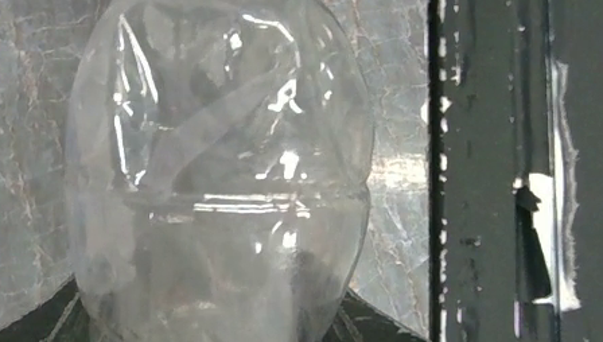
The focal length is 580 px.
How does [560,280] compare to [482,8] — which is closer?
[560,280]

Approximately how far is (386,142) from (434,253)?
65 mm

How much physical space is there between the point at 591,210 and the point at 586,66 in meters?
0.08

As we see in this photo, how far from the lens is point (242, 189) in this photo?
83 mm

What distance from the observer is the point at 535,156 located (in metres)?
0.34

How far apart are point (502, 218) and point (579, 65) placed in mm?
98

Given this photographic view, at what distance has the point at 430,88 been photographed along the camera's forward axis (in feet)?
1.13

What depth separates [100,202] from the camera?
0.08 metres

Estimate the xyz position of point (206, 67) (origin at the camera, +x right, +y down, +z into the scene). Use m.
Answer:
(-0.014, -0.015, 0.086)

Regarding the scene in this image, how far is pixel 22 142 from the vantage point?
0.31 meters

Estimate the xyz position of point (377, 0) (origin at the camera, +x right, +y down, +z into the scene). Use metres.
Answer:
(0.042, -0.098, 0.350)

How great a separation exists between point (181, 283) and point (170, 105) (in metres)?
0.03

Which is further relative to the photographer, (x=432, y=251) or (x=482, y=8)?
(x=482, y=8)

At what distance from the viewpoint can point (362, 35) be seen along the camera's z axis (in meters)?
0.34

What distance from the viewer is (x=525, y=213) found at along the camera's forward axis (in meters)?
0.33

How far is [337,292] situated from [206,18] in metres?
0.05

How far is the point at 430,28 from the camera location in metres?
0.35

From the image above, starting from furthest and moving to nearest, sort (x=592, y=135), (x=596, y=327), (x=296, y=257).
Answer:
(x=592, y=135)
(x=596, y=327)
(x=296, y=257)

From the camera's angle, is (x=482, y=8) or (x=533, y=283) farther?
(x=482, y=8)

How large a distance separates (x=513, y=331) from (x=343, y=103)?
262mm

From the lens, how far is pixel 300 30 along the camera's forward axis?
93 millimetres

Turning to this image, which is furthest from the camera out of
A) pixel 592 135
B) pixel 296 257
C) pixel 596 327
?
pixel 592 135

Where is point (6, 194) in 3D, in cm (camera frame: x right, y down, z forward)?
(-16.5, 1.3, 30.5)
